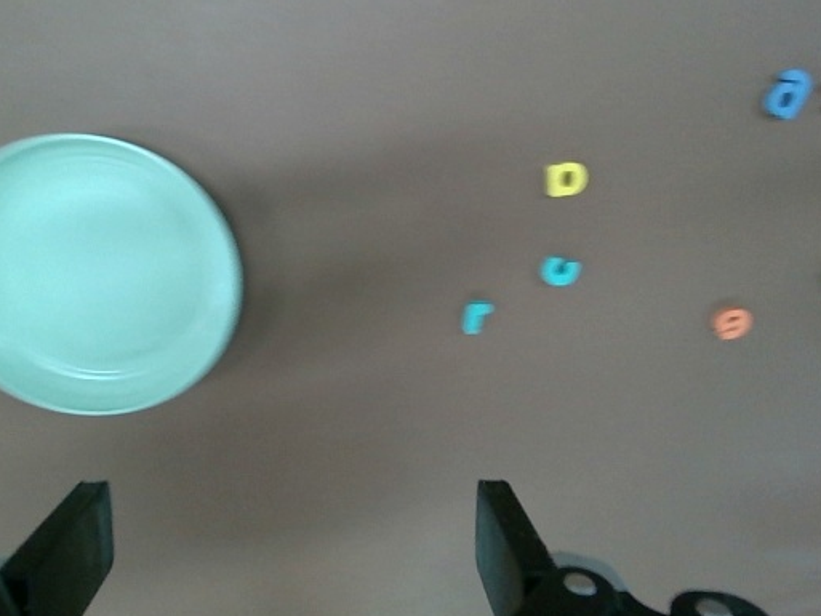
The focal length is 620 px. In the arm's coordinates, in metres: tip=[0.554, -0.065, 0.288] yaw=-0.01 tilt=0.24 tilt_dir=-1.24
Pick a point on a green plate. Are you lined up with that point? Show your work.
Green plate: pixel (82, 261)
Spot straight below the gripper: (285, 222)
Error right in the picture ≈ -0.142 m
Error up in the picture ≈ -0.020 m
Picture right, in the arm's axes = (cos(yaw), sin(yaw)) = (cos(-0.01), sin(-0.01)) = (1.000, -0.010)
Picture up, in the arm's axes = (-sin(yaw), cos(yaw)) = (0.010, 1.000)
Move = error right × picture right + error up × picture up = -0.142 × (1.000, -0.010) + (-0.020) × (0.010, 1.000) = (-0.142, -0.019) m
Target = tip + move = (0.554, -0.065) + (-0.142, -0.019) = (0.412, -0.084) m
Distance to move = √((-0.142)² + (-0.019)²) = 0.143 m
Lined up (within 0.02 m)? 0.143 ≥ 0.02, so no
